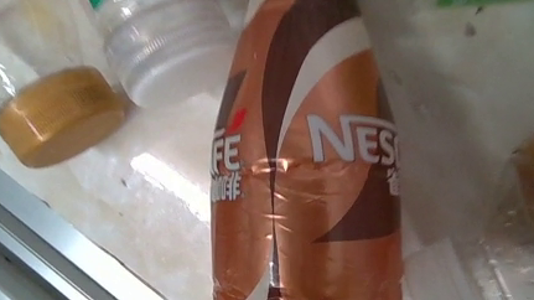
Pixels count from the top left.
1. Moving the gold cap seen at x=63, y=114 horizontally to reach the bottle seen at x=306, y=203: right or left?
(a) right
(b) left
a
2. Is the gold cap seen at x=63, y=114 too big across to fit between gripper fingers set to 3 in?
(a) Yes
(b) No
b
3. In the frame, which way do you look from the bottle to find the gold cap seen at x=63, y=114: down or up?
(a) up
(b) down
a
